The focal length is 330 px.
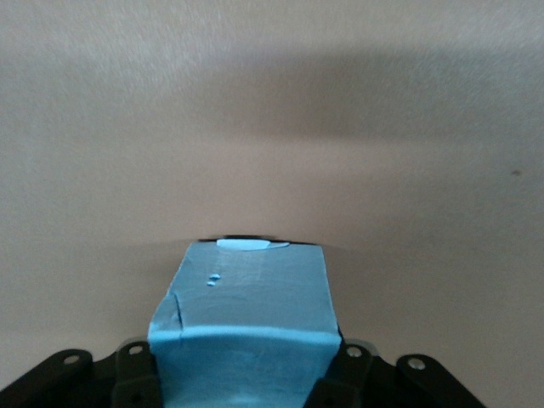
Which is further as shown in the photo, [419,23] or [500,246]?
[500,246]

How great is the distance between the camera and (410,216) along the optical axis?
147mm

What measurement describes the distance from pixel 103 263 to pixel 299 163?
0.352 feet

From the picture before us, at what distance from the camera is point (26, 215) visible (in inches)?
5.99

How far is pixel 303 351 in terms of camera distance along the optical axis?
109 mm

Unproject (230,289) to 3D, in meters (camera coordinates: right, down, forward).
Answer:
(-0.017, 0.031, 0.125)

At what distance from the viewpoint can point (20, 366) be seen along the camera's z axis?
0.618 feet

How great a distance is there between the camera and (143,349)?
112 millimetres

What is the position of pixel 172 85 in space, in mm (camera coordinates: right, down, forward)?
(-40, -48, 129)

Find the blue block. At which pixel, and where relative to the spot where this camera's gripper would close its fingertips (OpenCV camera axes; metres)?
[242,315], offset (-0.001, -0.025, -0.051)

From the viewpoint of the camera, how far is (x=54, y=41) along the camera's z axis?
0.124m

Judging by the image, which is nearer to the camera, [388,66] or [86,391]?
[86,391]

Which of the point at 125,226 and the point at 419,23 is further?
the point at 125,226

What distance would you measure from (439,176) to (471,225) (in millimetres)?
30

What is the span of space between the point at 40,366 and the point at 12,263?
0.283 ft

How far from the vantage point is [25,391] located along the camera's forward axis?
9.1cm

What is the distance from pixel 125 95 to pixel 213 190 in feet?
0.170

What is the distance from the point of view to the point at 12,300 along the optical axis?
0.560 ft
